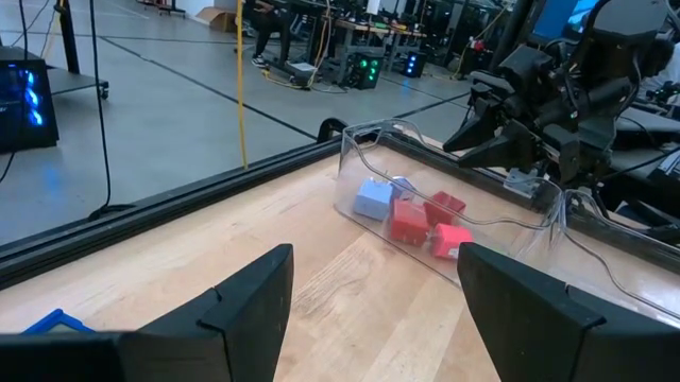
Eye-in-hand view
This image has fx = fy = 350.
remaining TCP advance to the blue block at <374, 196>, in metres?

0.295 m

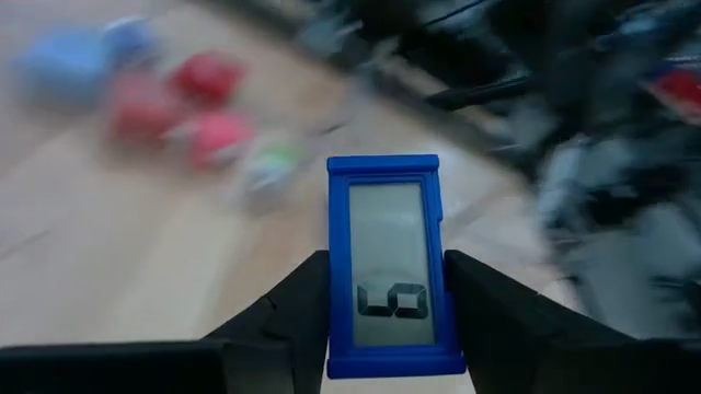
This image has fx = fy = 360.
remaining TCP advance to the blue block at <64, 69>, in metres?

0.157 m

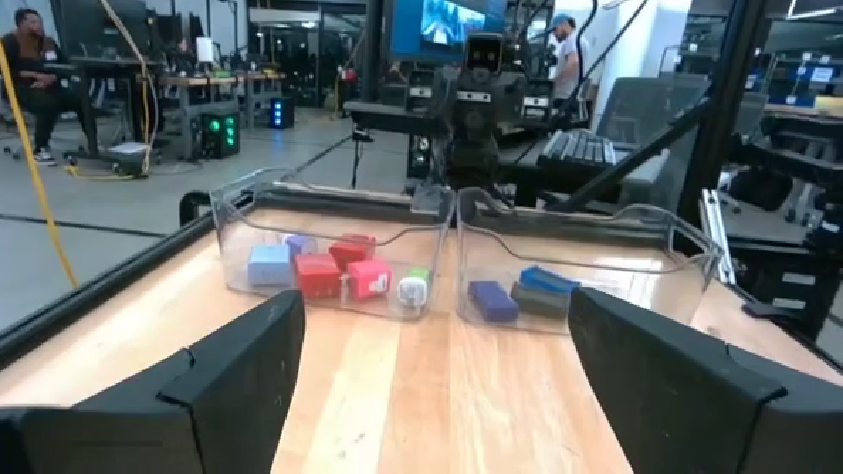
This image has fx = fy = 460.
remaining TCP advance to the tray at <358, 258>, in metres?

0.373 m

